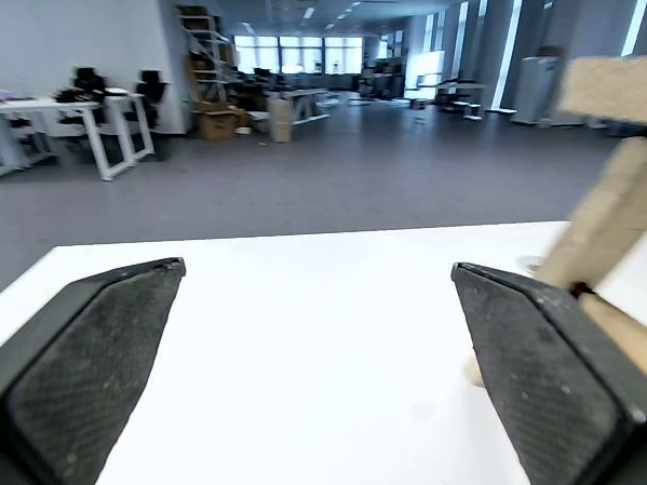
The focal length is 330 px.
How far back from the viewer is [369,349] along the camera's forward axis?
0.32 meters

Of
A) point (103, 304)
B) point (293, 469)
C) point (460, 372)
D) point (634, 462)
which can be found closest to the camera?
point (634, 462)

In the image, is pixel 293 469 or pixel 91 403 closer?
pixel 91 403

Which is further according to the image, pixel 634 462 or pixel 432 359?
pixel 432 359

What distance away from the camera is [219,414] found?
258mm

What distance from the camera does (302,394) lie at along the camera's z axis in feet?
0.89

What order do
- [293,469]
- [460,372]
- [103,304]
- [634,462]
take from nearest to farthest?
[634,462]
[103,304]
[293,469]
[460,372]

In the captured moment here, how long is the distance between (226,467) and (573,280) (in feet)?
0.83

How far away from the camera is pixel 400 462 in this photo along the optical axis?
0.22 metres

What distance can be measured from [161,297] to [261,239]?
1.431 ft

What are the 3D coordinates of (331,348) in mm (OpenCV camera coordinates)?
(7, 105, 321)

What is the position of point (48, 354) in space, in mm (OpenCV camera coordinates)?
(-44, 18, 52)

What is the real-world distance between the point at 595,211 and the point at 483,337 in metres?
0.14

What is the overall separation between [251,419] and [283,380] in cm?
4.2

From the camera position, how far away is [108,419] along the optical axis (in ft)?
0.21

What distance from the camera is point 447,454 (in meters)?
0.23

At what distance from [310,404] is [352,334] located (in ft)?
0.30

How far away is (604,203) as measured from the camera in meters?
0.17

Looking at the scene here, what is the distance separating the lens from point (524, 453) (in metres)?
0.06

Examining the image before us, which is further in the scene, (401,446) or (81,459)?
(401,446)

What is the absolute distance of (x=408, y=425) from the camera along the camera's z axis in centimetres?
24.7

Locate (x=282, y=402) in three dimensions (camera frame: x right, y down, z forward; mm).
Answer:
(-34, 133, 267)

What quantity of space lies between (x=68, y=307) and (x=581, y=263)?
0.752ft
